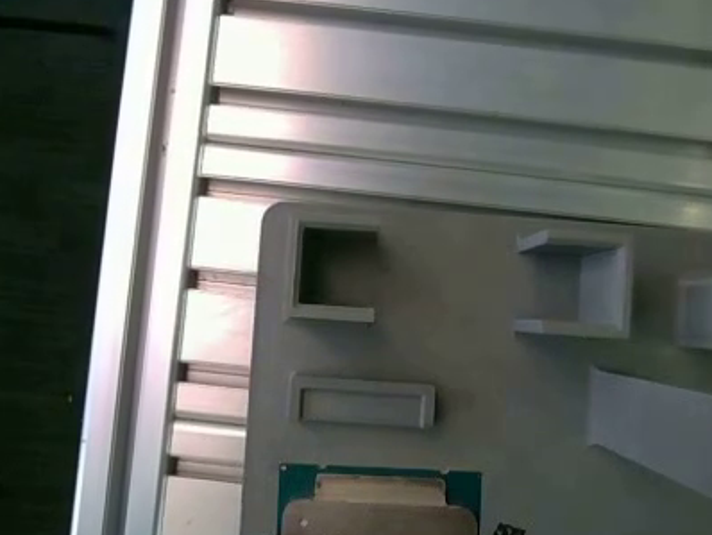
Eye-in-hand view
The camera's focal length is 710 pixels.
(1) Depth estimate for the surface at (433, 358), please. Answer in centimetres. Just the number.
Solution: 29.6
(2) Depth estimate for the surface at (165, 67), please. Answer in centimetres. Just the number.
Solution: 30.4
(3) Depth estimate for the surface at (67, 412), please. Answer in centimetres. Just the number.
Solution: 110.9
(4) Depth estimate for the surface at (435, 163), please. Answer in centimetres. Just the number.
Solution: 30.8
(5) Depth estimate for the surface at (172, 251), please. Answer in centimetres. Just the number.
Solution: 29.9
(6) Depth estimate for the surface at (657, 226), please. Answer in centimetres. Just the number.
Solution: 31.0
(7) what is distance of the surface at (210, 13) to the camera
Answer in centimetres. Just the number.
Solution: 30.5
